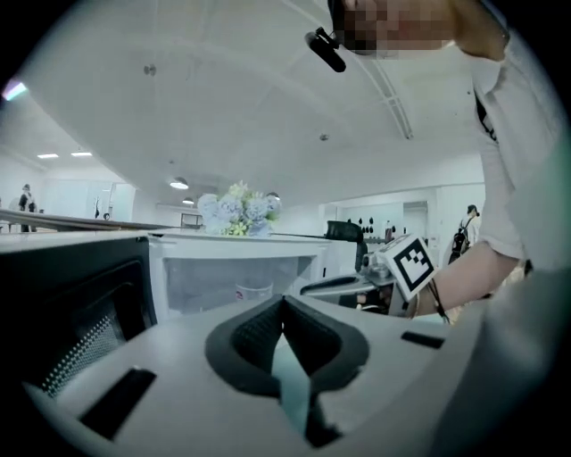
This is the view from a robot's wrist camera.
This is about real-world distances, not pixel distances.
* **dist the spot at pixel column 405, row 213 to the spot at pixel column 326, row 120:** 4.5 m.
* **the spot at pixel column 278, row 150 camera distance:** 3.9 m.
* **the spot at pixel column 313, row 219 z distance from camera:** 5.5 m.
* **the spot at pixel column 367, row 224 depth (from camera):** 5.1 m.
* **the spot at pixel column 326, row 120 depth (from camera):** 2.6 m.
